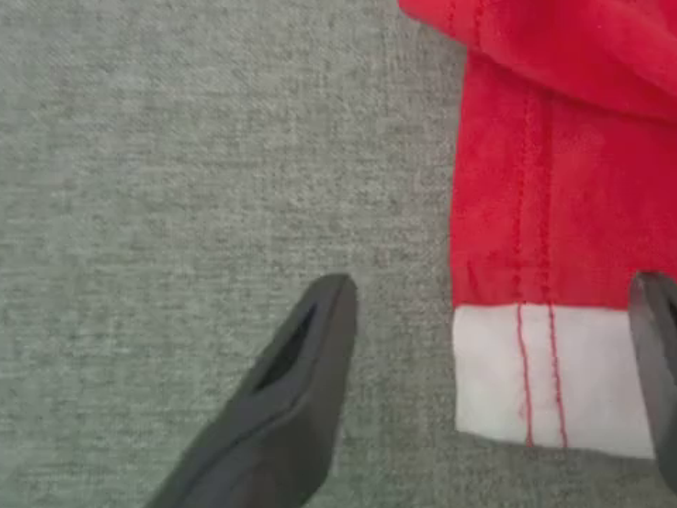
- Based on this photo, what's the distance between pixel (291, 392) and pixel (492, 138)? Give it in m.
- 0.069 m.
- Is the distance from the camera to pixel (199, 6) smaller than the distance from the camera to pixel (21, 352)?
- No.
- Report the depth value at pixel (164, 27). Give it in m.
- 0.149 m.
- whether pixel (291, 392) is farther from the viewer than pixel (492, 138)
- No.
